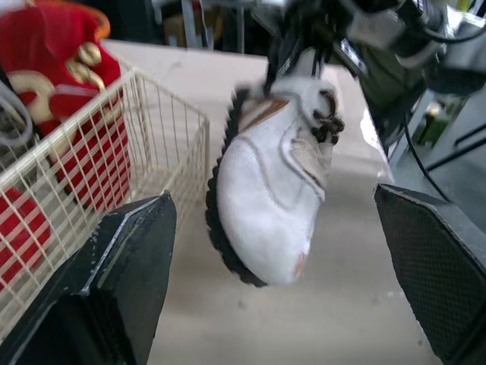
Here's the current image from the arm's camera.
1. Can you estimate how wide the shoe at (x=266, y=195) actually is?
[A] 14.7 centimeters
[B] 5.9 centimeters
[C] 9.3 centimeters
[B] 5.9 centimeters
